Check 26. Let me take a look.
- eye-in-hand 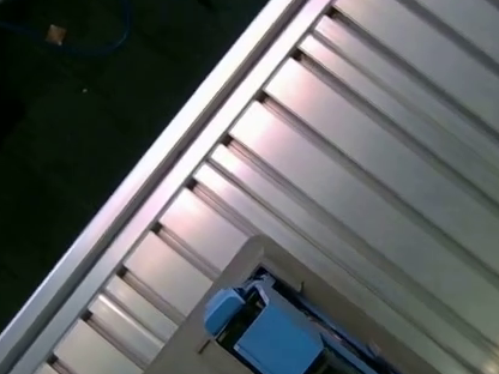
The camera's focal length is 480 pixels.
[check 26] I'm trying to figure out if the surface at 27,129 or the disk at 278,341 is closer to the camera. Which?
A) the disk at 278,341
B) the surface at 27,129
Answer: A
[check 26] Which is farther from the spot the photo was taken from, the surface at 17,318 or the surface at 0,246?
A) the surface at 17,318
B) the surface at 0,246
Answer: B
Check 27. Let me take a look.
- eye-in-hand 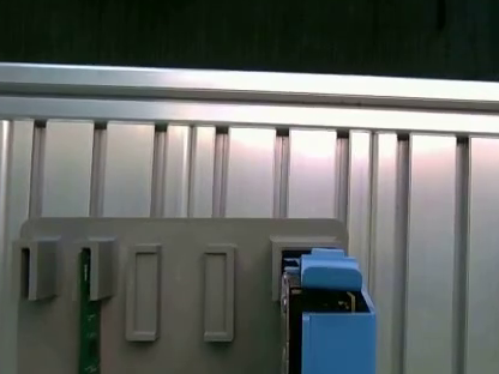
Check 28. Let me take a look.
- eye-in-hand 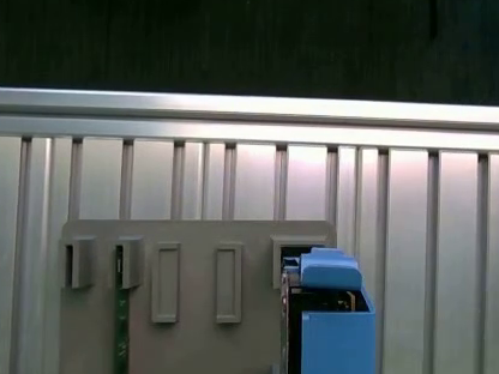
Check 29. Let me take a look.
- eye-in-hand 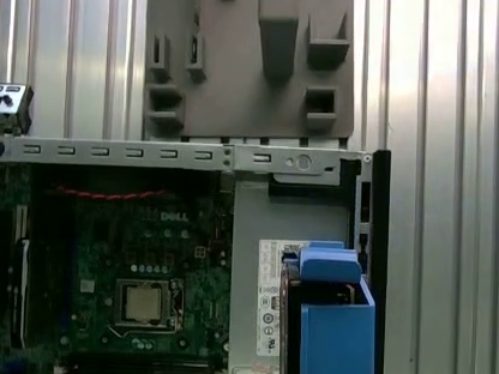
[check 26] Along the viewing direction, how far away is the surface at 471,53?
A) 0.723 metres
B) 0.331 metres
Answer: B
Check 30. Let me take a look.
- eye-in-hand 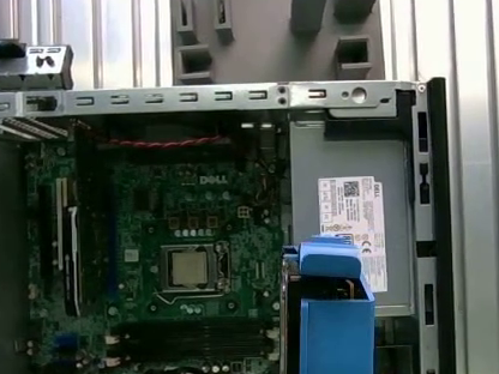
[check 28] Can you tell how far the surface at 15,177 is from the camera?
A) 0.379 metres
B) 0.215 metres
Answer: A
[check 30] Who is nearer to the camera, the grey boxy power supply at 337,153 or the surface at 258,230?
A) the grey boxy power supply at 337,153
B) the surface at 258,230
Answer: A
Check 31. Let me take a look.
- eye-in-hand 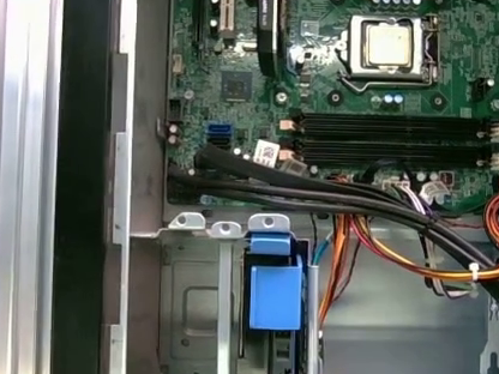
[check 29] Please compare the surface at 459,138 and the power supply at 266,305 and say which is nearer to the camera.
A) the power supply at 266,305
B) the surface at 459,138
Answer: A
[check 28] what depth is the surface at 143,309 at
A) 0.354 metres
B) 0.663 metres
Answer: A
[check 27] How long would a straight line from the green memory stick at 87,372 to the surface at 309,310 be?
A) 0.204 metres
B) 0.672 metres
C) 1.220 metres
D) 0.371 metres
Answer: A
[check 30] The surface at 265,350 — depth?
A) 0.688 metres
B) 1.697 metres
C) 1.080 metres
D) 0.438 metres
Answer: D
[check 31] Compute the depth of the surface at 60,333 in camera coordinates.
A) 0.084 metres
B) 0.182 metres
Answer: B
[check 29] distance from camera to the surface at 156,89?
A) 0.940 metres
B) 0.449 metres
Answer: B
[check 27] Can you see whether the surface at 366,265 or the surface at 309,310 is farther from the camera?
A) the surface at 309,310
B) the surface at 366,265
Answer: B
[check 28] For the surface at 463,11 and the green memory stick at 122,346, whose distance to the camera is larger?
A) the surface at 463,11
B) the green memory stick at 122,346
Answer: A
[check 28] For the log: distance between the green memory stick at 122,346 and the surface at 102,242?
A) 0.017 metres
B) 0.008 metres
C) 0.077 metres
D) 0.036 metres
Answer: C
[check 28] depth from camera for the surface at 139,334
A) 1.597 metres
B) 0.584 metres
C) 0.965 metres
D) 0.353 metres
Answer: D
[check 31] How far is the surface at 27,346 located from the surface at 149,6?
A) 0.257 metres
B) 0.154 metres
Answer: A
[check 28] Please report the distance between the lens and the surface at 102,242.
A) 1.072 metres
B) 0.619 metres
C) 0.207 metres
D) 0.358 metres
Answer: D
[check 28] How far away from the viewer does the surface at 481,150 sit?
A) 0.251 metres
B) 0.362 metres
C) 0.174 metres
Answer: B
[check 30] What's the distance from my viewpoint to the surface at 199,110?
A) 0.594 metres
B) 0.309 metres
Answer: B
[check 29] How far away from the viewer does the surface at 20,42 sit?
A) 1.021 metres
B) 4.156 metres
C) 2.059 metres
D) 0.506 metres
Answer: D
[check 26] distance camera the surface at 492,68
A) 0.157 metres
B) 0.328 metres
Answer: B
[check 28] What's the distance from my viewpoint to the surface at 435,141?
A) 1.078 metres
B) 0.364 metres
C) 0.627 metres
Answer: B
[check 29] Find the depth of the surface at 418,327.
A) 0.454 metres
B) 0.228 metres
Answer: A
